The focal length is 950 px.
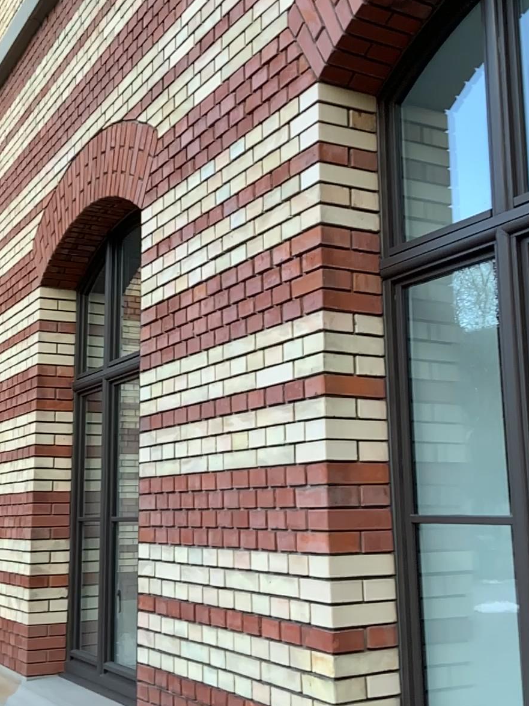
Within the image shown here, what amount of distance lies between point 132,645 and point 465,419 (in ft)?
6.46

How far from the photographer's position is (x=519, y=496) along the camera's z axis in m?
2.54

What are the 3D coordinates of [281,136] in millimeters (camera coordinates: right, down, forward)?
(58, -766, 3348)

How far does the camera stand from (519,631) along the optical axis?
2.54m

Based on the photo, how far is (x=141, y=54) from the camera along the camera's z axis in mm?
4683

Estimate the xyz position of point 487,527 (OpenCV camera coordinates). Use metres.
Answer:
(0.76, 0.59, 3.26)

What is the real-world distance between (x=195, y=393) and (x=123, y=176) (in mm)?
1547

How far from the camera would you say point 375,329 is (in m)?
3.01

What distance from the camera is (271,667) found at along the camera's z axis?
3192mm

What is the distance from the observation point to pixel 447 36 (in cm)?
308

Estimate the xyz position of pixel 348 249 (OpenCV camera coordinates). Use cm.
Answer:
(27, -34, 309)

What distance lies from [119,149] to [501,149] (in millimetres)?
2347

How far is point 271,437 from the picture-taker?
3272 millimetres

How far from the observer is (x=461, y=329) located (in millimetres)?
3425

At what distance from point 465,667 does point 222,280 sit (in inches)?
64.3

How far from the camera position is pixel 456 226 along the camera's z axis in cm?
301

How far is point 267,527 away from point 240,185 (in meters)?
1.28
